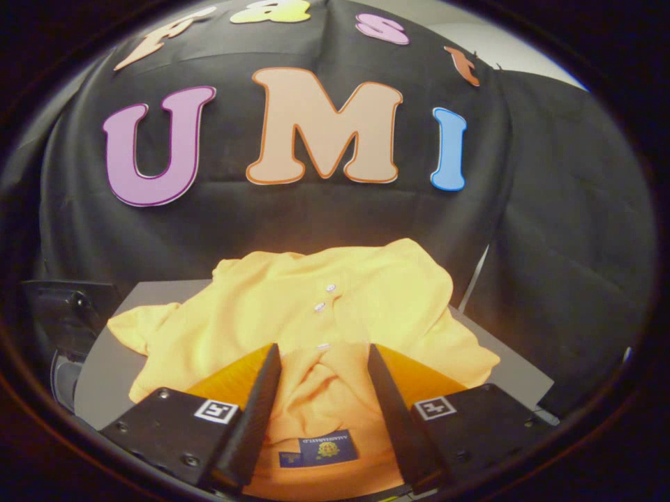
Find the distance between the spot at (292, 136) and the spot at (254, 369).
(A) 838mm
(B) 230mm
(C) 120mm
(D) 439mm
D

Does the spot at (478, 277) appear closer to the camera than the spot at (185, 111) in this picture?
(A) No
(B) Yes
A

How much further from the camera does the spot at (178, 235) appear to be than the spot at (205, 400)?
(A) 358mm
(B) 82mm
(C) 171mm
(D) 748mm
A

the depth at the spot at (254, 369)?
(A) 100mm
(B) 199mm
A

